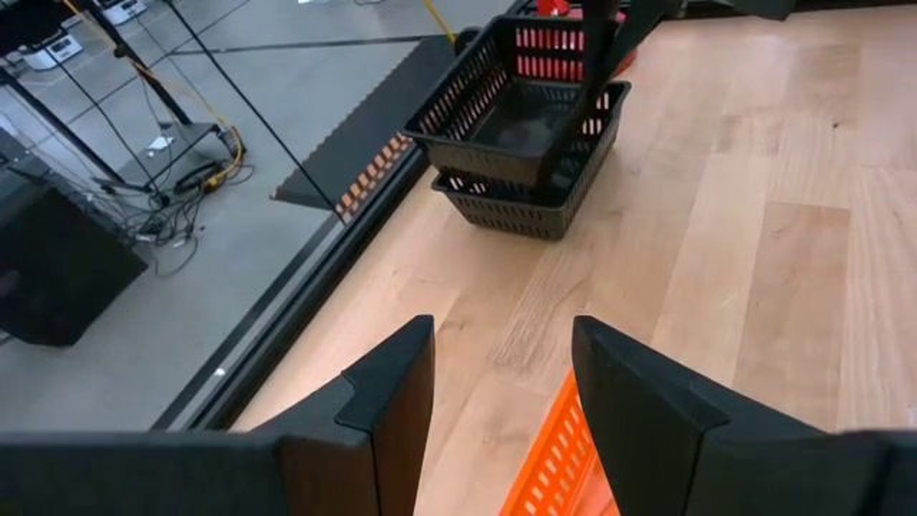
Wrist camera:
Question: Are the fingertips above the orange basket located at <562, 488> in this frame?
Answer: Yes.

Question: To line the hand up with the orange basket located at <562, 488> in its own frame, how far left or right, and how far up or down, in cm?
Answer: You'd move 4.1 cm to the right and 13.3 cm down.

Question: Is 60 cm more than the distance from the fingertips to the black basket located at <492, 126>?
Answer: Yes

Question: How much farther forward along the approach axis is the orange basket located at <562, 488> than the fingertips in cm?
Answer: Approximately 8.6 cm.

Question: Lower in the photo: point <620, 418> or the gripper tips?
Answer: Point <620, 418> is lower in the photo.

